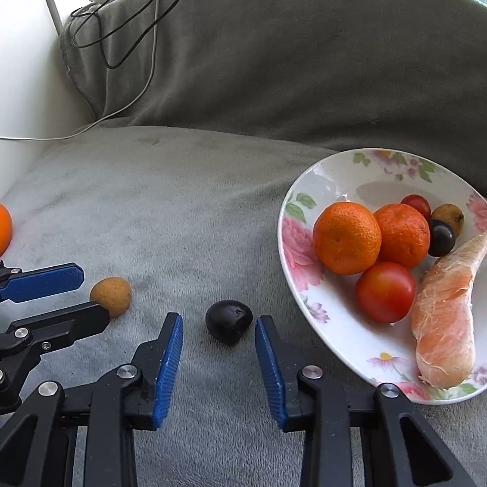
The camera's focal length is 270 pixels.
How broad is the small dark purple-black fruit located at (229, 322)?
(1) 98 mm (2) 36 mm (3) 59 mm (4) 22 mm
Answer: (4)
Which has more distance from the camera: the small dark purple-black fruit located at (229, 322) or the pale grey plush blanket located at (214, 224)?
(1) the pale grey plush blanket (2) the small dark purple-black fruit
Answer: (1)
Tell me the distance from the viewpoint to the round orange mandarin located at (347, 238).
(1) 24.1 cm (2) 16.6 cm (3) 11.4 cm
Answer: (3)
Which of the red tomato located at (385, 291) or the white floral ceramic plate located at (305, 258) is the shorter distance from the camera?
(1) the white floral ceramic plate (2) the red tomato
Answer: (2)
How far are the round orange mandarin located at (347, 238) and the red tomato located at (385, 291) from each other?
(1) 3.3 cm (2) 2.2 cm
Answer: (1)
